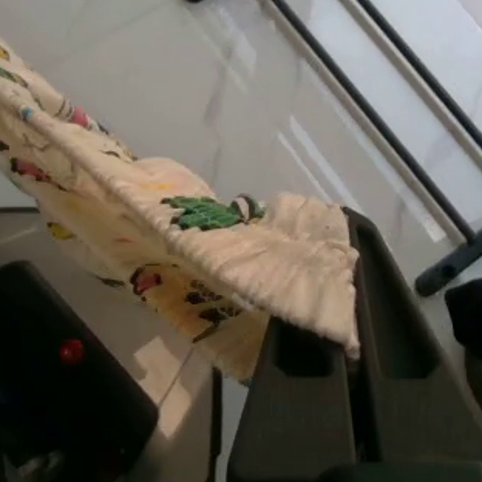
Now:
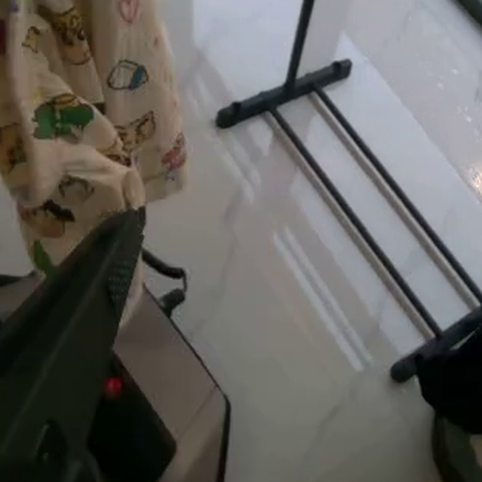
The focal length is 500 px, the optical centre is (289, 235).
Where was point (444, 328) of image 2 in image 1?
[477, 230]
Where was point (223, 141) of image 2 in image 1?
[196, 19]
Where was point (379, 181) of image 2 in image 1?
[394, 54]
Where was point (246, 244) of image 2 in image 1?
[235, 149]
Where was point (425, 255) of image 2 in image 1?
[454, 144]
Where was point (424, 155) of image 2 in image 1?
[450, 15]
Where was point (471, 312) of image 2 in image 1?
out of view
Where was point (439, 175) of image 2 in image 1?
[470, 40]
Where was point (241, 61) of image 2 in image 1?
out of view
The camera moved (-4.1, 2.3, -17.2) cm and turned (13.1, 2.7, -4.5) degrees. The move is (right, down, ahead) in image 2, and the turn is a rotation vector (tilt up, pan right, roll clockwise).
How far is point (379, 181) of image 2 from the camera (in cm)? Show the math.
Same point in image 1: (394, 54)
Lens distortion: small
With the camera's turn undone = (394, 54) rotated by (-13.1, -2.7, 4.5) degrees = (374, 184)
Shift in x = 374 - 379 = -5 px, too small to triangulate
Depth: about 115.7 cm
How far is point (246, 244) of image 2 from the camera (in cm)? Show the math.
Same point in image 1: (235, 149)
Lens distortion: small
With the camera's turn undone = (235, 149) rotated by (-13.1, -2.7, 4.5) degrees = (214, 259)
Shift in x = 214 - 246 = -32 px
Pixels from centre = 214 - 289 = -75 px
Depth = (focal length * move right - pixels from centre * move ahead) / shift = (500 * (-4.1) - (-75) * (-17.2)) / (-32) = (-2050 - 1290) / (-32) = -3340 / (-32) = 104.4 cm
